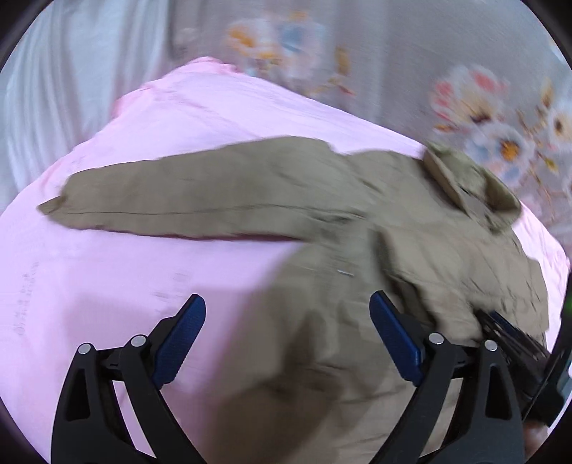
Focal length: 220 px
### Does the gap between the lens and the pink sheet located at (107, 278) exceed 80 millimetres? Answer yes or no.
yes

### What depth does the camera see the jacket located at (375, 257) at?
190 millimetres

